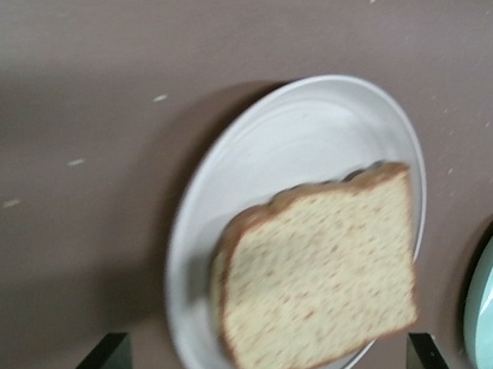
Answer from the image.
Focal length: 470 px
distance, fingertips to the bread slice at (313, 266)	4.3 in
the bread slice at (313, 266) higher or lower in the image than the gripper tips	higher
